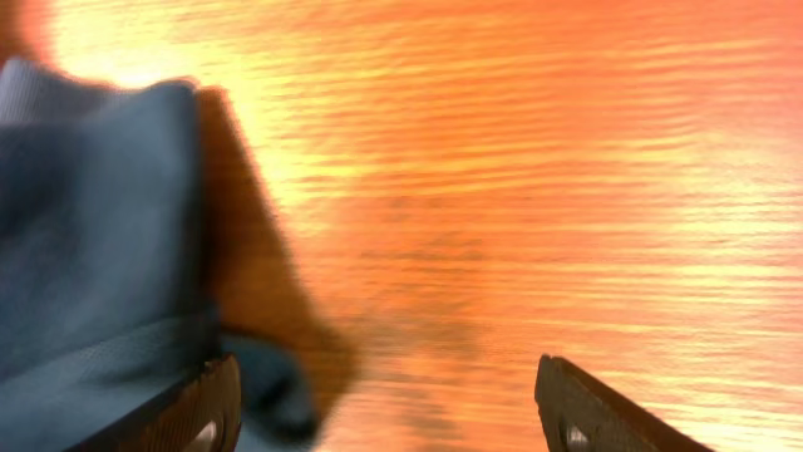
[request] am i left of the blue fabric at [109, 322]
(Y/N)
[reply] N
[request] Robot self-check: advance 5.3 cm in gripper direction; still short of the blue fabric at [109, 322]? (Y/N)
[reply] N
